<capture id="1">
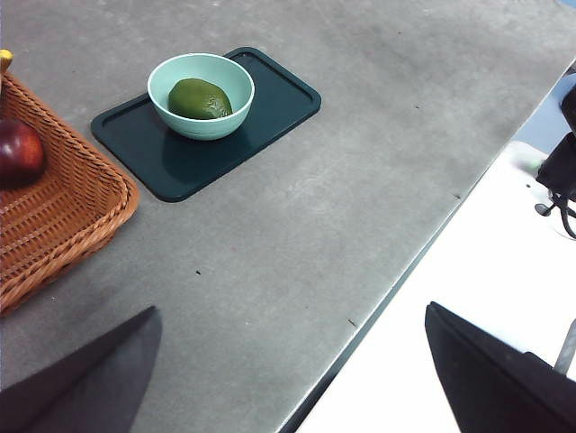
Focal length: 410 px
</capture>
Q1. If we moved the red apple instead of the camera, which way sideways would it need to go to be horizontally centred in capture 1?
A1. Right

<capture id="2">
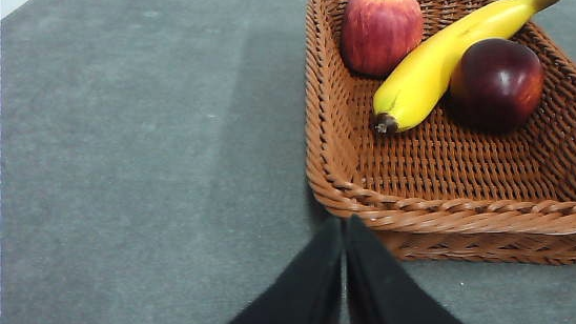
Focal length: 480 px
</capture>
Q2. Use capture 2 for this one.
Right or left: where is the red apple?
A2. Right

